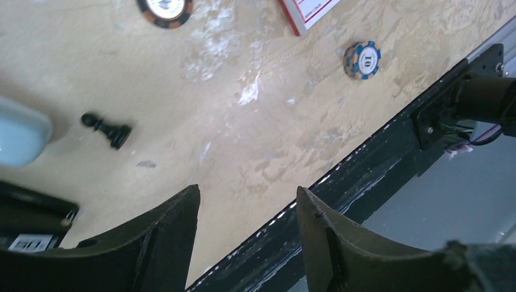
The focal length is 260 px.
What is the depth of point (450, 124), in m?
0.380
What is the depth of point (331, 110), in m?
0.298
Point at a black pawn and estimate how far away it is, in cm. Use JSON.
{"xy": [117, 133], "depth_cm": 19.3}
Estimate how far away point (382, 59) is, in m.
0.310
